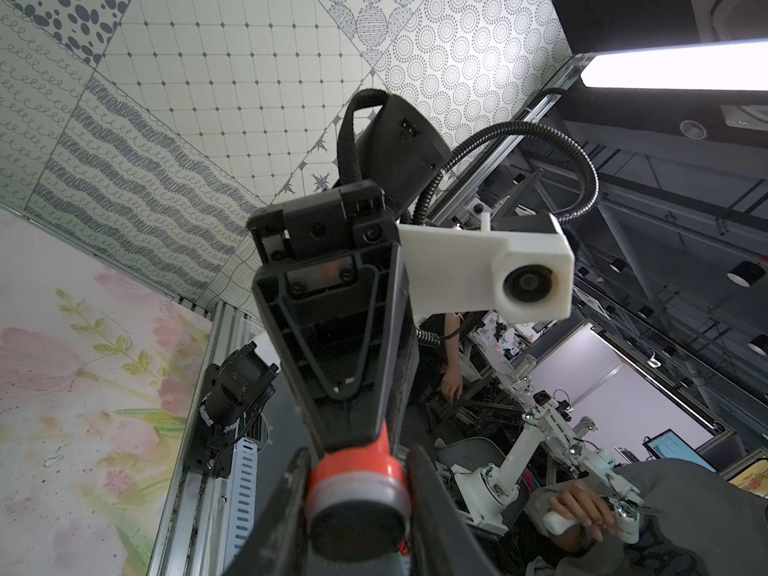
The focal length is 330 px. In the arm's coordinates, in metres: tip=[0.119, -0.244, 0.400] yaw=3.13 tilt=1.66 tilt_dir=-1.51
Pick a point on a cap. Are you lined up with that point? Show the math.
Cap: pixel (356, 526)
Going straight down, the gripper lands at: (360, 466)
Error right in the image ≈ -0.004 m
Error up in the image ≈ -0.020 m
Image right, in the arm's axes = (cos(yaw), sin(yaw)) = (cos(3.13), sin(3.13)) = (-1.000, 0.012)
Image up, in the arm's axes = (-sin(yaw), cos(yaw)) = (-0.012, -1.000)
Move = error right * image right + error up * image up = -0.004 * (-1.000, 0.012) + (-0.020) * (-0.012, -1.000) = (0.004, 0.020) m
Target = tip + move = (0.119, -0.244) + (0.004, 0.020) = (0.123, -0.224) m
Length of the move = sqrt(0.004^2 + 0.020^2) = 0.02040 m
Lined up (within 0.02 m)? 0.02040 >= 0.02, so no
